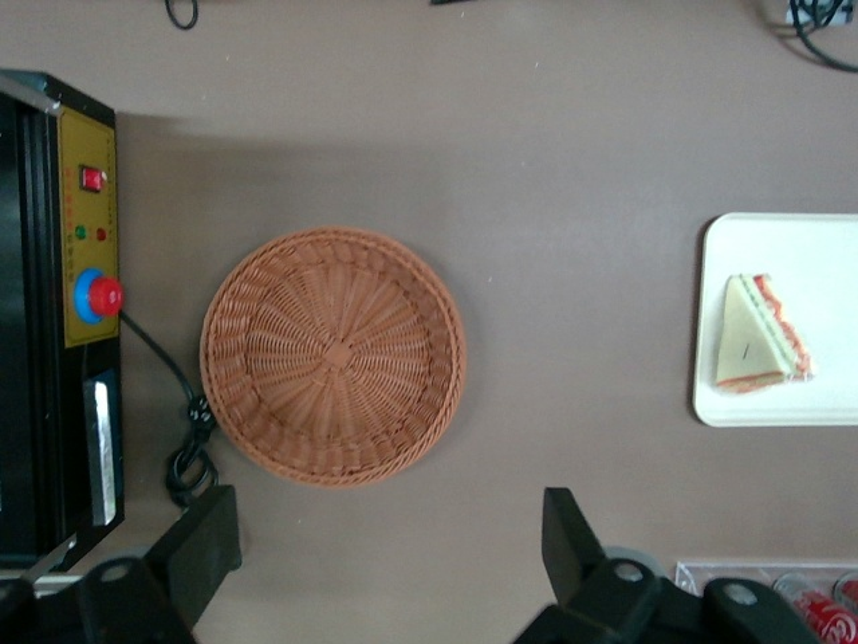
[request] Which is longer in reality, the round woven wicker basket at (x=331, y=352) or the red button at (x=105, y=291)?
[reply] round woven wicker basket
[request] To reach the tray at (x=809, y=251), which way would the round woven wicker basket at (x=331, y=352) need to slide across the image, right or left?
[reply] right
[request] Which way must the red button move to reach the tray at (x=809, y=251), left or right?
[reply] right
